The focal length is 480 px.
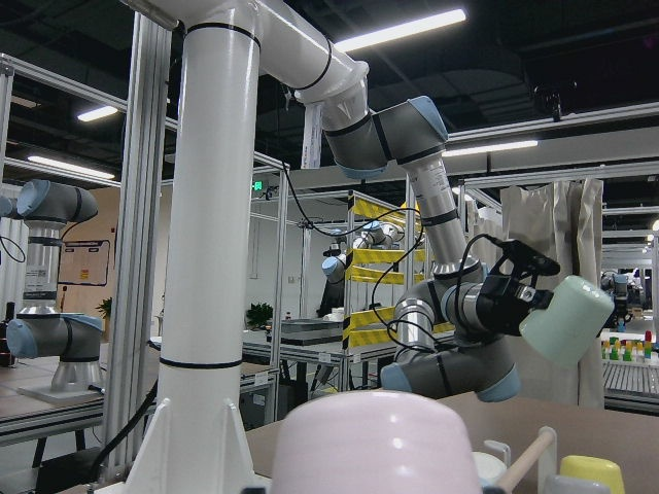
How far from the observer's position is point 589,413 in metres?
1.376

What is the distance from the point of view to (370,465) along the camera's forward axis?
131mm

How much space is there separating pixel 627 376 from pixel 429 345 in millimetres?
1809

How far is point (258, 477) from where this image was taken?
805mm

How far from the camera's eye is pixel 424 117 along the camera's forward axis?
3.384 feet

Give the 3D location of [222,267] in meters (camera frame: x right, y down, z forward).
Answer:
(-0.159, 0.032, 0.703)

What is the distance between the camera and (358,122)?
1.044 m

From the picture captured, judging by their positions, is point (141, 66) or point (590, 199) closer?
point (141, 66)

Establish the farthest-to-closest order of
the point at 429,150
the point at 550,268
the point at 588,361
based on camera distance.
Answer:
the point at 588,361
the point at 429,150
the point at 550,268

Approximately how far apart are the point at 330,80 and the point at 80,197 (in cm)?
96.4

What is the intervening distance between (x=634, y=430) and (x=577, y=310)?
764 millimetres

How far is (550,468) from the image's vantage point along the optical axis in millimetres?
560

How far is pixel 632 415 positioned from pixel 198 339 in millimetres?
1312

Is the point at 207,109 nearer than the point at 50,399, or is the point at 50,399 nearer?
the point at 207,109

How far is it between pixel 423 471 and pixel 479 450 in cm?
100.9

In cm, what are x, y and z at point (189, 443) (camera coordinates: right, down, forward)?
(-19.6, 27.6, 66.4)

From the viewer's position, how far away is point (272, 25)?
2.612 ft

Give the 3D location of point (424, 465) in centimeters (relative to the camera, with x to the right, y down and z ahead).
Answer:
(2.6, 6.2, 13.3)

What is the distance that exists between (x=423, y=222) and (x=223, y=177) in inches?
21.05

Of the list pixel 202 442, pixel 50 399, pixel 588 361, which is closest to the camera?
pixel 202 442

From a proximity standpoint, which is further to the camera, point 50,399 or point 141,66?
point 50,399

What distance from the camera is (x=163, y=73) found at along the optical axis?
85.2 cm

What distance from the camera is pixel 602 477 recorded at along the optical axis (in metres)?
0.487
